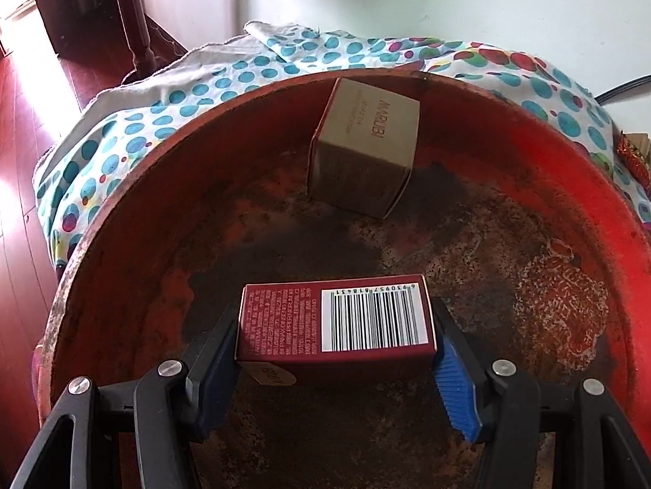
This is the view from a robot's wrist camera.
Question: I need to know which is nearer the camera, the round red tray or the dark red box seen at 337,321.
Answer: The dark red box, I think.

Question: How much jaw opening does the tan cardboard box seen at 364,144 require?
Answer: Roughly 4.2 cm.

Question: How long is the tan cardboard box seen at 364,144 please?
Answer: Probably 6.2 cm.

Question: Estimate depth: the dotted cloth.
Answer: Somewhere near 30.2 cm.

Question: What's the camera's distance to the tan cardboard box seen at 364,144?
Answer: 13.2 cm.

